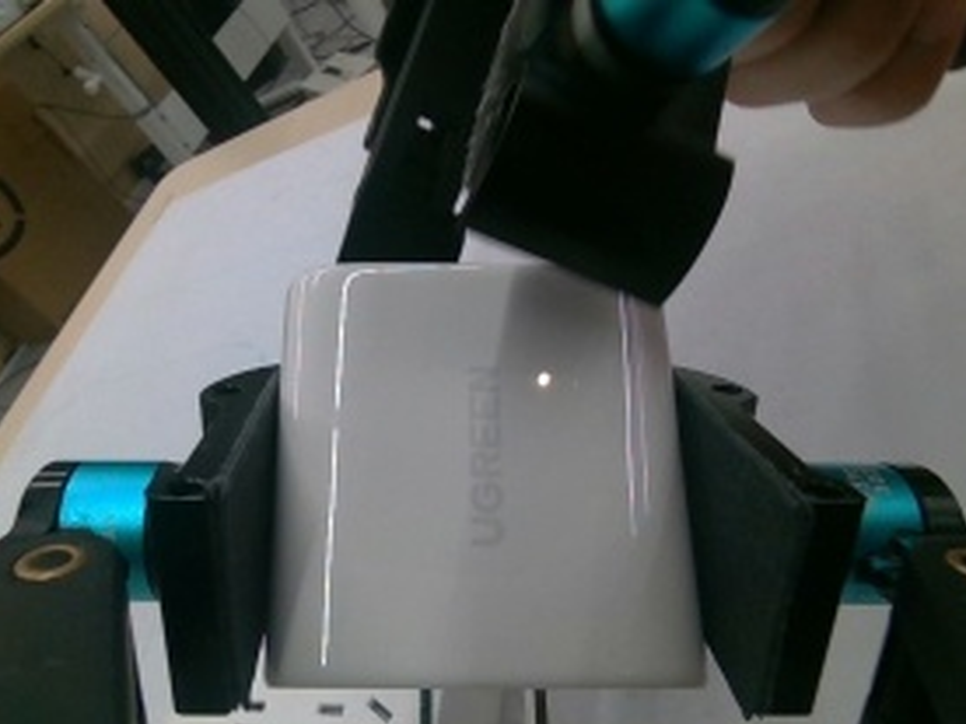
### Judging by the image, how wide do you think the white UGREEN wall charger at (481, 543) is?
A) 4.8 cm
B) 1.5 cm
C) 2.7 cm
A

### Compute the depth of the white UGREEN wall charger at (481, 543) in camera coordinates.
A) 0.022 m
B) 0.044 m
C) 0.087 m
C

